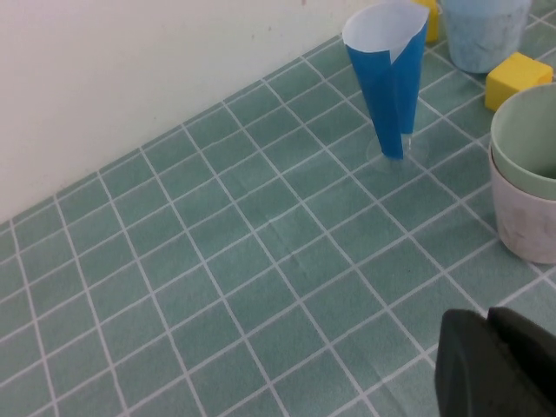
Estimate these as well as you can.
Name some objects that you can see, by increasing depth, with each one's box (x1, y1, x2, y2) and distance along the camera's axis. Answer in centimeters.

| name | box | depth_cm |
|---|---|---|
| pink cup | [489, 149, 556, 264] | 32.5 |
| green cup | [491, 83, 556, 201] | 33.6 |
| blue paper cone | [342, 0, 429, 160] | 37.8 |
| yellow block | [485, 52, 553, 111] | 42.6 |
| light blue cup | [441, 0, 532, 73] | 44.4 |
| clear glass | [367, 134, 429, 173] | 45.1 |
| yellow block | [414, 0, 440, 43] | 51.9 |

